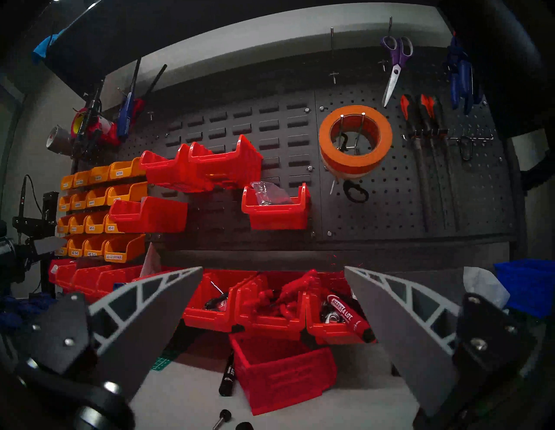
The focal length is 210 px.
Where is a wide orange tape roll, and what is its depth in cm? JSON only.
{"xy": [376, 129], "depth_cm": 33.0}
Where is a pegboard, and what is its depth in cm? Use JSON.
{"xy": [276, 123], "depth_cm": 51.9}
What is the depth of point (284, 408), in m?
0.24
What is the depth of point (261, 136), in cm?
52.8
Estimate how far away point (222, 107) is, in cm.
56.8
